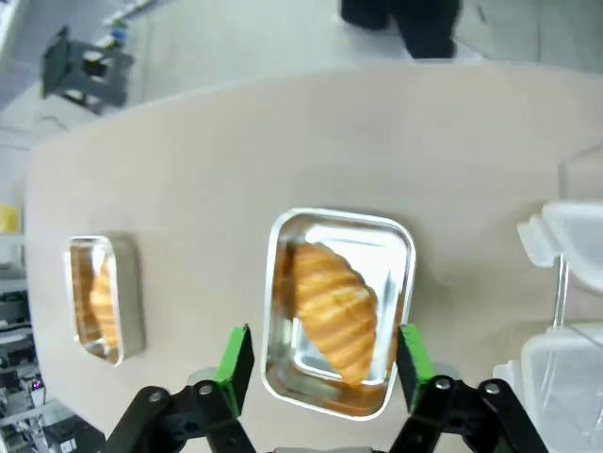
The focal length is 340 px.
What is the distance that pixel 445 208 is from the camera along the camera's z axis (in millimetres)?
297

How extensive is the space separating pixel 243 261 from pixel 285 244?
0.257 feet

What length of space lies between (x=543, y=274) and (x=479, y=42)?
110.4cm

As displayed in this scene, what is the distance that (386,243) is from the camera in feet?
1.044

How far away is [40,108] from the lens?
212.9 cm

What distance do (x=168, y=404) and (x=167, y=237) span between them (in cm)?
36.0

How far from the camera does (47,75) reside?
1.372 m

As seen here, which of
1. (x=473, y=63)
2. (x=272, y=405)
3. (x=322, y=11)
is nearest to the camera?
(x=473, y=63)

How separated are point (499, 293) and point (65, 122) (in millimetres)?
2618

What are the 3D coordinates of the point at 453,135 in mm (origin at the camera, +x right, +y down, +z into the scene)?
(142, -92, 290)

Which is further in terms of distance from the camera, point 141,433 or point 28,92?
point 28,92

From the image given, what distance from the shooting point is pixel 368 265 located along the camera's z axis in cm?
32.5

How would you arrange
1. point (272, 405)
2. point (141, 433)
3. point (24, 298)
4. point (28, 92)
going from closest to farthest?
point (141, 433), point (272, 405), point (24, 298), point (28, 92)

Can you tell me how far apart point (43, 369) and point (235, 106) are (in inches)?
29.85

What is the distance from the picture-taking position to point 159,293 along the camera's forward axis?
0.432m

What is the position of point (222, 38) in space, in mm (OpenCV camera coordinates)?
(-377, -935, 1423)

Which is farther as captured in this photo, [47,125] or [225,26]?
[47,125]

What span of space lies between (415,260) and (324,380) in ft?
0.525

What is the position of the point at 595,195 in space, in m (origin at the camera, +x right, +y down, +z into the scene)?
(0.277, -0.036, 0.236)

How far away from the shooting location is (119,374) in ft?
1.586

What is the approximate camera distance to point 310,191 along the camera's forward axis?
13.64 inches

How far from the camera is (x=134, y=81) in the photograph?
1.671 metres
